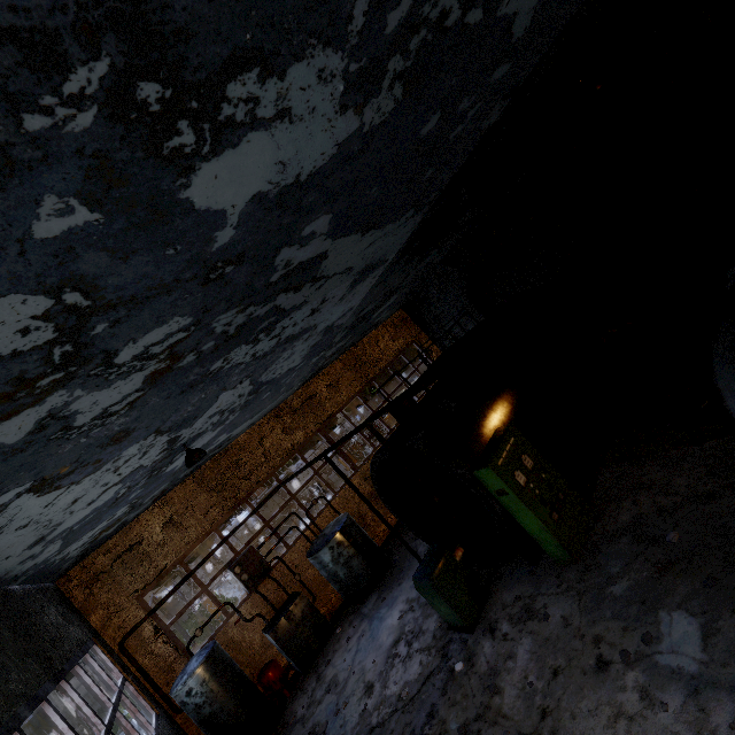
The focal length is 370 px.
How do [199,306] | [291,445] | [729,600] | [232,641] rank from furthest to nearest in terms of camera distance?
[291,445] → [232,641] → [729,600] → [199,306]

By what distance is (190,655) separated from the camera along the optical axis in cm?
1034

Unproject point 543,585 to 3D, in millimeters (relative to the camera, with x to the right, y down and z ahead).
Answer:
(3369, 4159, 7023)

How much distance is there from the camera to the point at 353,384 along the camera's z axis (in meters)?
17.5

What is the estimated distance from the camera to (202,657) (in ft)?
32.1

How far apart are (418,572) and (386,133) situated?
8152 millimetres

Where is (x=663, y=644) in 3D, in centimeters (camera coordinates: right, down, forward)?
(386, 362, 480)

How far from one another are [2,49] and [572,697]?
8007mm

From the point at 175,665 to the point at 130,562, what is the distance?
3145 millimetres

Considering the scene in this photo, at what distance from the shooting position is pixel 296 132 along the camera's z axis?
9.21 ft

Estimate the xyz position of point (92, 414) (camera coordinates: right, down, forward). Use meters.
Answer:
(-2.97, 0.50, 3.97)

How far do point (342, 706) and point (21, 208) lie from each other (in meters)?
10.9

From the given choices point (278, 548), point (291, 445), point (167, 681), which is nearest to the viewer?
point (167, 681)

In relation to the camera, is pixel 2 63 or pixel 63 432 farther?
pixel 63 432

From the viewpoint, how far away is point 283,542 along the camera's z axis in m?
13.1

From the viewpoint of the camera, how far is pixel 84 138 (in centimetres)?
174

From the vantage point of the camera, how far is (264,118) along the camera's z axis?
8.08ft

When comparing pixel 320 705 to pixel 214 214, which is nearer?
pixel 214 214

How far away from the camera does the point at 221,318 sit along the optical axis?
4453mm

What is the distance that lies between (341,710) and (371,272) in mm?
10077

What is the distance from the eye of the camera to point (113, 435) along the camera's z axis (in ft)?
16.0

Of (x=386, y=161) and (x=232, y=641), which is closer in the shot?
(x=386, y=161)

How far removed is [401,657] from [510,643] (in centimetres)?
307
